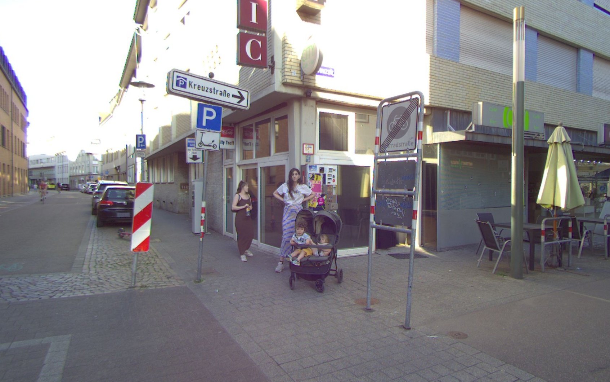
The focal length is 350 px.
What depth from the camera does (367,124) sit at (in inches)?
177

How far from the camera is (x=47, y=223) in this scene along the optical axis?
41.1 ft

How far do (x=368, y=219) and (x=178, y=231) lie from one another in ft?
26.7

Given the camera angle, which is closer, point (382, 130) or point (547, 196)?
point (382, 130)

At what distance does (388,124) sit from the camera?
440 centimetres

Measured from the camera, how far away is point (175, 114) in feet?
48.4

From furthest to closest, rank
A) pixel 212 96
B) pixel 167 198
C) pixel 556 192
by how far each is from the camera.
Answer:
pixel 167 198 → pixel 556 192 → pixel 212 96

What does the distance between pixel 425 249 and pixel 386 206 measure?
14.4 feet

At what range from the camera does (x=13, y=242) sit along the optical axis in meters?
8.72

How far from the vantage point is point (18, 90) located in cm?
4825

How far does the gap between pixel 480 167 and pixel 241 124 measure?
643 cm

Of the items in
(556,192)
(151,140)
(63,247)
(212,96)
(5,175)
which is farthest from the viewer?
(5,175)

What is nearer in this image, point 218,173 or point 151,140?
point 218,173

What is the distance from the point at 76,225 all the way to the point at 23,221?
229 centimetres

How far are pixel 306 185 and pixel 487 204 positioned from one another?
18.1 ft

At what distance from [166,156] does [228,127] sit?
38.1 ft

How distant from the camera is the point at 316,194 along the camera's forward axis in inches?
263

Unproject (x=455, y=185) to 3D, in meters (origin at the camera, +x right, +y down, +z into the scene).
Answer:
(3.64, -0.14, 8.62)

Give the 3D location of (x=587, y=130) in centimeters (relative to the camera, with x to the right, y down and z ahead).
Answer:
(954, -197, 1201)

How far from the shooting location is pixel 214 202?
36.3ft

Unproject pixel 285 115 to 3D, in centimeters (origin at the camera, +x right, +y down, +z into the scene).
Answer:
(-39, -142, 696)

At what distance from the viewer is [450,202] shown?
852cm

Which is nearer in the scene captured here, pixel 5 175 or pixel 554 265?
pixel 554 265
